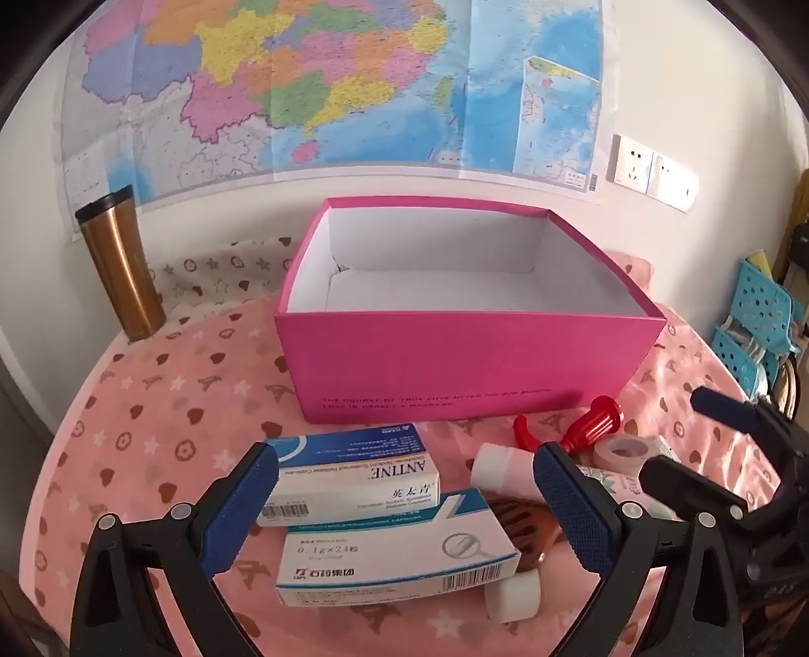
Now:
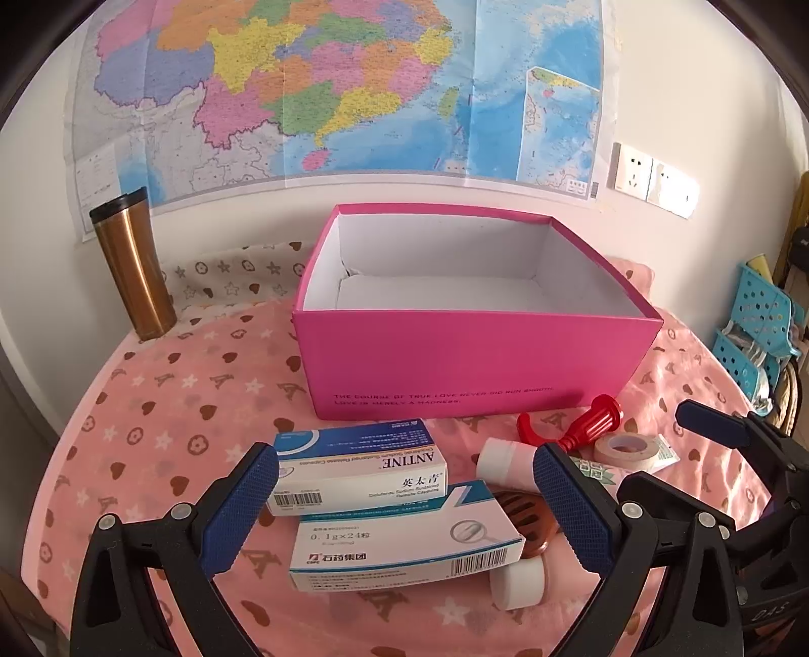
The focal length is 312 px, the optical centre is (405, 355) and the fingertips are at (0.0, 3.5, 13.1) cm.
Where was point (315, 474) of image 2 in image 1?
[302, 484]
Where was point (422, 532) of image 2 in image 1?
[413, 546]
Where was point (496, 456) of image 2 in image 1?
[491, 462]
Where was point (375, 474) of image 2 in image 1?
[364, 484]
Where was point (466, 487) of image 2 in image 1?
[460, 496]
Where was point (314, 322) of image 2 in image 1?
[300, 325]
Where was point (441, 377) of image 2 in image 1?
[433, 379]
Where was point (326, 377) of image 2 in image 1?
[314, 381]
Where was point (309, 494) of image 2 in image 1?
[295, 505]
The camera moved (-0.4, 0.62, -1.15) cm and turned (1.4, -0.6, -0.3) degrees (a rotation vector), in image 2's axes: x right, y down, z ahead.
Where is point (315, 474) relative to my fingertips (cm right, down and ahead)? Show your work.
In image 1: (302, 484)
Lens distortion: too large to triangulate
Depth by eye ~ 16.2 cm
Right of the camera ~ -5.1 cm
Down from the camera ~ 6.7 cm
From the fingertips = (right, down, depth) - fingertips = (-5.1, 6.7, 16.2) - (0.0, 3.5, 13.1) = (-5.1, 3.2, 3.1) cm
Between the fingers? no
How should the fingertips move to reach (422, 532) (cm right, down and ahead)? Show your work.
In image 1: (413, 546)
Lens distortion: too large to triangulate
Depth by eye ~ 14.5 cm
Right of the camera ~ 0.9 cm
Down from the camera ~ 9.3 cm
From the fingertips = (right, down, depth) - fingertips = (0.9, 9.3, 14.5) - (0.0, 3.5, 13.1) = (0.9, 5.8, 1.4) cm
Between the fingers? no
